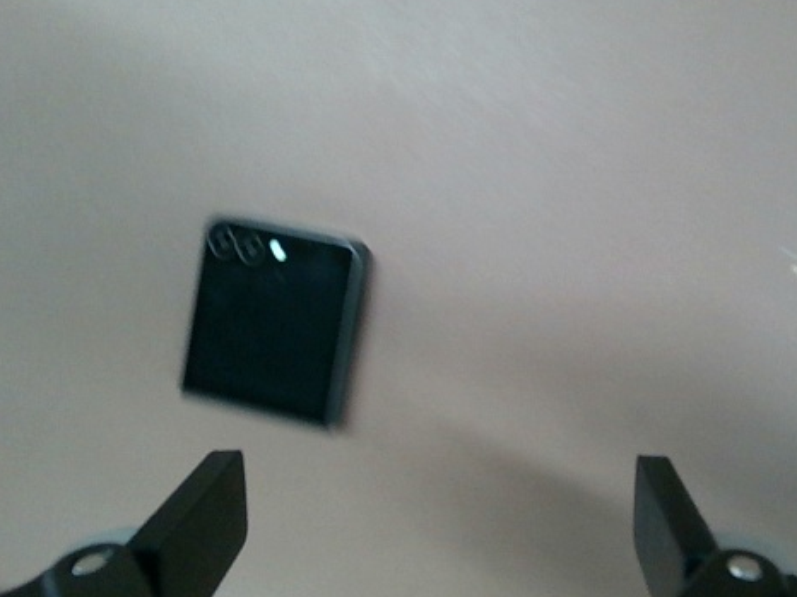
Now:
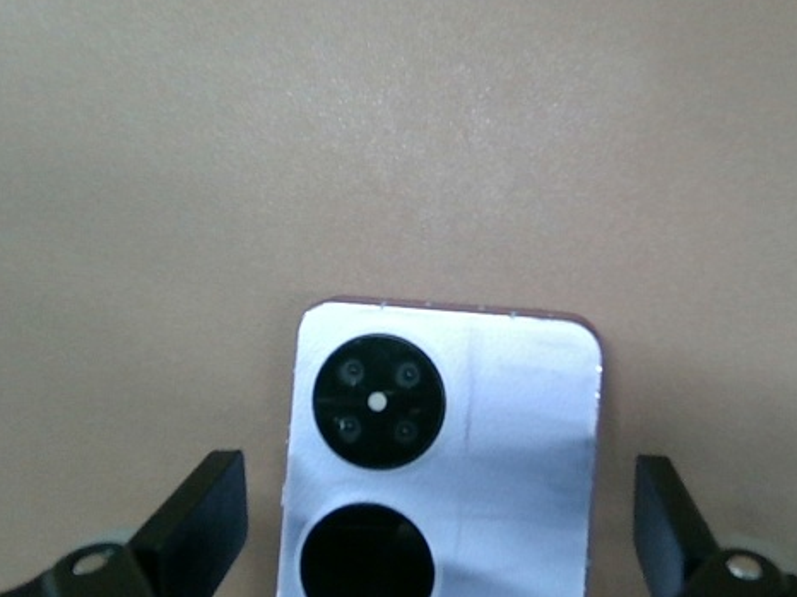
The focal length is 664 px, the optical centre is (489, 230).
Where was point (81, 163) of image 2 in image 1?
[56, 118]
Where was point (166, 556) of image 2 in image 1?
on the gripper
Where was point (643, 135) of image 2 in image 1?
[371, 126]
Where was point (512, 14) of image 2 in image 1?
[302, 44]
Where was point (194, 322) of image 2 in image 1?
[116, 217]
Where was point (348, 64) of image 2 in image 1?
[207, 69]
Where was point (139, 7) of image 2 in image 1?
[90, 24]
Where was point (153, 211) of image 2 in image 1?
[95, 150]
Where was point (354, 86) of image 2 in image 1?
[210, 83]
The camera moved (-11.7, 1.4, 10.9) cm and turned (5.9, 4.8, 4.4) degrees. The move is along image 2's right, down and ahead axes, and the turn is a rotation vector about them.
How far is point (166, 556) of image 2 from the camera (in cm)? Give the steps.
In image 1: it moves with the camera, so can't triangulate
Depth by eye ≈ 11.4 cm
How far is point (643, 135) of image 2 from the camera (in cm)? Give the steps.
In image 1: (371, 126)
Lens distortion: small
With the camera's turn undone = (371, 126) rotated by (-5.9, -4.8, -4.4) degrees = (309, 205)
Shift in x = 309 - 643 = -334 px
Pixels from centre = 309 - 489 = -180 px
Depth = (focal length · move right - pixels from centre · move ahead) / shift = (664 · (-11.7) - (-180) · 10.9) / (-334) = (-7768.8 - (-1962)) / (-334) = -5806.8 / (-334) = 17.4 cm
